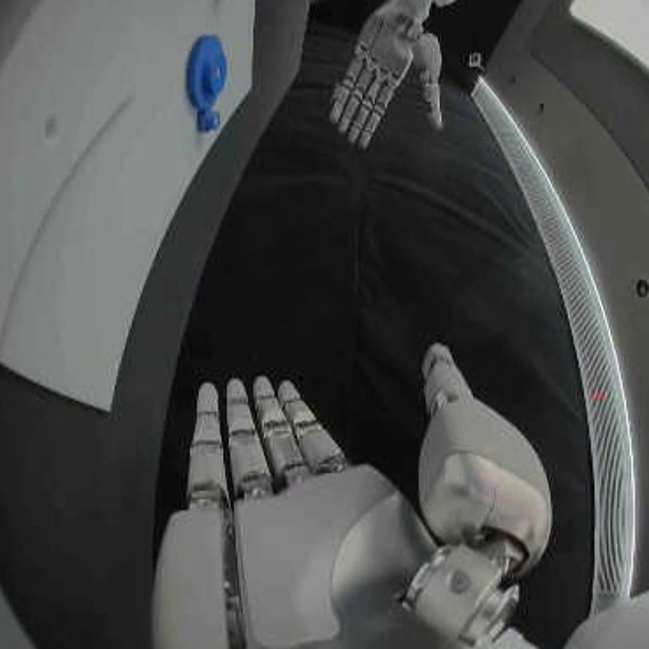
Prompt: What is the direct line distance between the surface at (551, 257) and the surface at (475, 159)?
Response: approx. 0.826 m

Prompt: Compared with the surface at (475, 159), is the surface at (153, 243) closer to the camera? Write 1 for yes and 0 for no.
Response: 1

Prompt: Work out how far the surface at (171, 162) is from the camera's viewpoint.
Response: approx. 0.175 m

